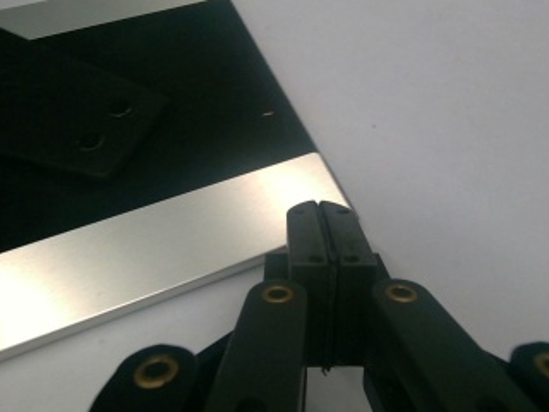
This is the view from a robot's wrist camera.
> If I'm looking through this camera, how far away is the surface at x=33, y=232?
About 119 mm.
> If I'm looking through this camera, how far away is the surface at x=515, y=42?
About 166 mm.
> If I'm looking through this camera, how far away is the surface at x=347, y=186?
About 127 mm.
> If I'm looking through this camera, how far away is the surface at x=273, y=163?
About 131 mm.
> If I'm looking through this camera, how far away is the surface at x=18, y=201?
About 124 mm.
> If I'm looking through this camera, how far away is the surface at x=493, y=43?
About 165 mm.
